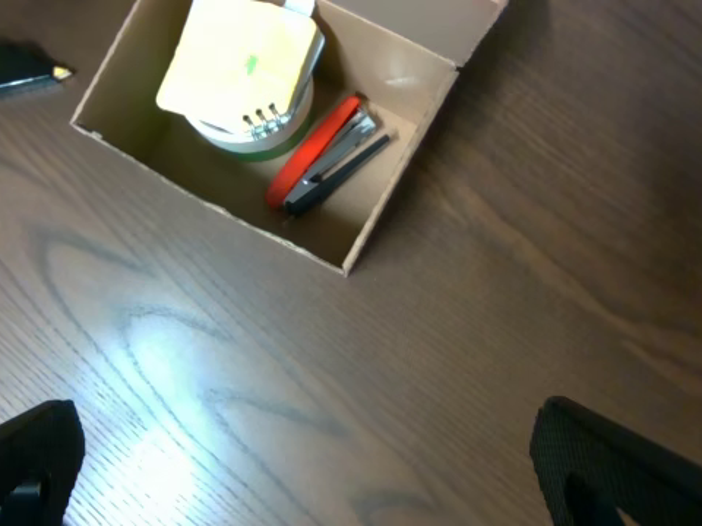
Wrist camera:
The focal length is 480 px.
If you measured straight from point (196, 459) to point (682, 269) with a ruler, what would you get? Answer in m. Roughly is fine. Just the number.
0.39
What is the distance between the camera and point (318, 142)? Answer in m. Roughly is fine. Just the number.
0.35
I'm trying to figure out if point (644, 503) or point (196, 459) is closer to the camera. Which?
point (644, 503)
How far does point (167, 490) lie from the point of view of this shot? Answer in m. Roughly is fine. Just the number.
0.36
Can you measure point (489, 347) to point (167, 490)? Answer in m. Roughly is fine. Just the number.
0.27
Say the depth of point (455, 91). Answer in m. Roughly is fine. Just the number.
0.38
